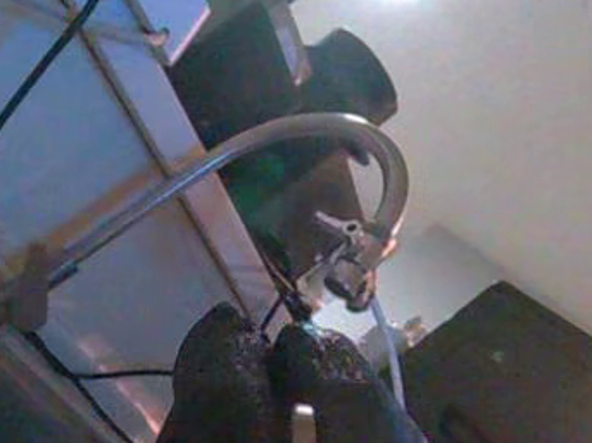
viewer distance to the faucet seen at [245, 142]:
0.572 m
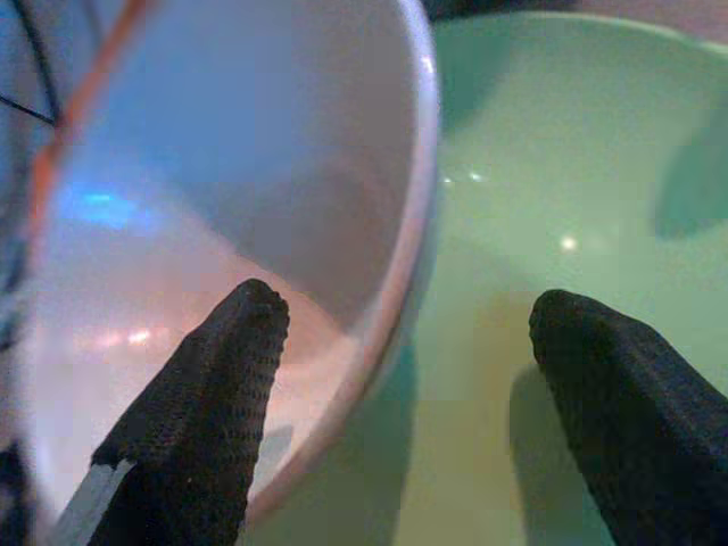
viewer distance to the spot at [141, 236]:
0.166 m
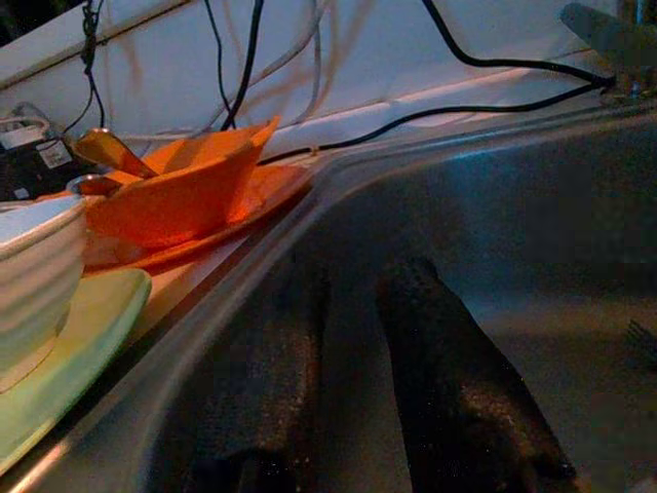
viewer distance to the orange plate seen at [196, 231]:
0.319 m
